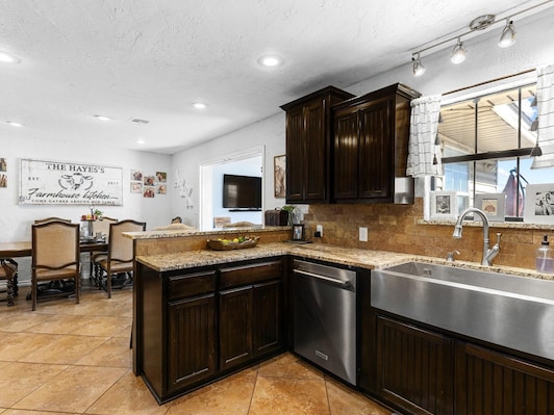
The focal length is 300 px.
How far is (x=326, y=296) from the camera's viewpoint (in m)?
2.18

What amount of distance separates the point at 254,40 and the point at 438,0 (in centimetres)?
112

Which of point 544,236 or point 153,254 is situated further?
point 153,254

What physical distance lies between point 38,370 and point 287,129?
290 centimetres

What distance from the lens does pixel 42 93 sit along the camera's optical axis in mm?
2879

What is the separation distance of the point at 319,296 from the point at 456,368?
0.93m

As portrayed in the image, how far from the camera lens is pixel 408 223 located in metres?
2.44

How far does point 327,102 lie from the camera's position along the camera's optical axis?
8.52 ft

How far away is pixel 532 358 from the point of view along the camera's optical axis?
1331mm

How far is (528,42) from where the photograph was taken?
6.32ft

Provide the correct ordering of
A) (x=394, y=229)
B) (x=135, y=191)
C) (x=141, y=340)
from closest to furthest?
(x=141, y=340), (x=394, y=229), (x=135, y=191)

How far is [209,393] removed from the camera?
1.96 m

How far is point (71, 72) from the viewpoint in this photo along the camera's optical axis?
2475 mm

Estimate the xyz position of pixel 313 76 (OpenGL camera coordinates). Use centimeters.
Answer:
(32, 115, -265)

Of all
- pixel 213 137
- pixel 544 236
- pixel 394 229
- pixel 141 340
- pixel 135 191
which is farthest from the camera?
pixel 135 191

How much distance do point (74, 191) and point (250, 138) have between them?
329cm

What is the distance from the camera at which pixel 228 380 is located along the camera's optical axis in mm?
2122

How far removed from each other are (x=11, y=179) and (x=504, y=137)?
6.15 m

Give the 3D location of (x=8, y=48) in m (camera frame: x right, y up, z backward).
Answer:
(-1.92, 1.14, -2.08)

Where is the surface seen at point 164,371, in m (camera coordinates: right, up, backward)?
(-0.71, -1.03, -1.82)

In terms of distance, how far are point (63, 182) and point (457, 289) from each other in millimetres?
5672

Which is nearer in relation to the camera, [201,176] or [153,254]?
[153,254]
